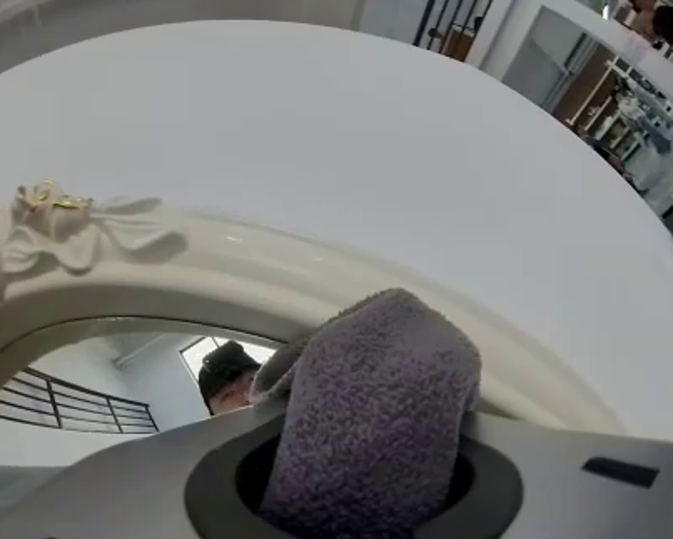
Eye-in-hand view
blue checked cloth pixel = Not found
